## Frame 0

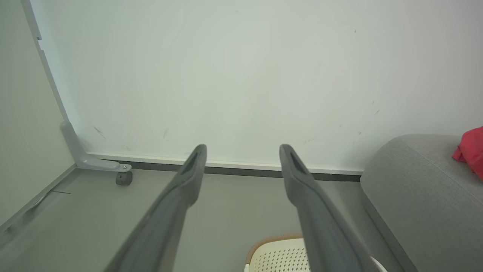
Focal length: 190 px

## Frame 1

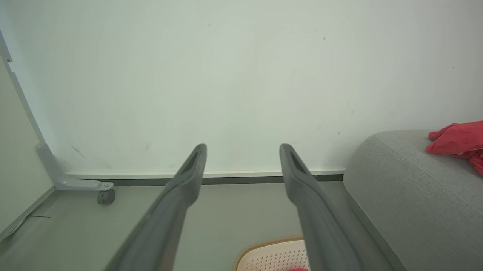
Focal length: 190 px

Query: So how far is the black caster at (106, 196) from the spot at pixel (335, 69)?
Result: 92.5 cm
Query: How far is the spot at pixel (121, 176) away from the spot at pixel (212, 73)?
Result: 54.4 cm
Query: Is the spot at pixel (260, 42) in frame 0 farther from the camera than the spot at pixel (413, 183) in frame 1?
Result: yes
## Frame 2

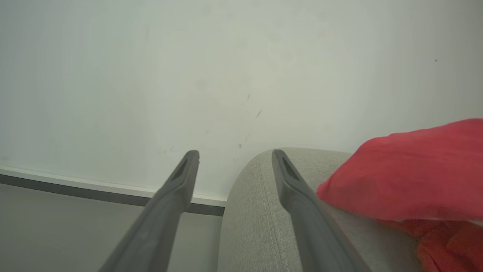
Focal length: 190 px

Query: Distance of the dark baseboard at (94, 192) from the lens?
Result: 53.5 cm
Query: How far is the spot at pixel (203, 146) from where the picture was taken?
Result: 47.3 cm
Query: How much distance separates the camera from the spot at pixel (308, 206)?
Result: 7.3 cm
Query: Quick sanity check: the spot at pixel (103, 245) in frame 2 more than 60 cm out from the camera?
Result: no
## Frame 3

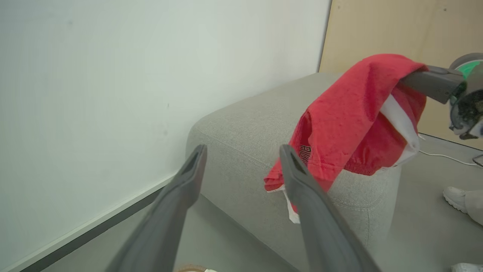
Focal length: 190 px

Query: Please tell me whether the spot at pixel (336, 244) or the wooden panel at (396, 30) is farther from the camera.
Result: the wooden panel at (396, 30)
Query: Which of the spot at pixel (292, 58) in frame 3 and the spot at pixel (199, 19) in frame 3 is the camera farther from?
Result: the spot at pixel (292, 58) in frame 3
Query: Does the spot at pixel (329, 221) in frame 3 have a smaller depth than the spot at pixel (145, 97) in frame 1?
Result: yes
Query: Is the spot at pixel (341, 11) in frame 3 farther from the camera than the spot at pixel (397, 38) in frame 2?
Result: yes
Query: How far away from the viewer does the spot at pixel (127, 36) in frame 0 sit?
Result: 52.7 cm
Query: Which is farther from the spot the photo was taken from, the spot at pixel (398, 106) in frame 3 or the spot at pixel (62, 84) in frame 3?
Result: the spot at pixel (62, 84) in frame 3
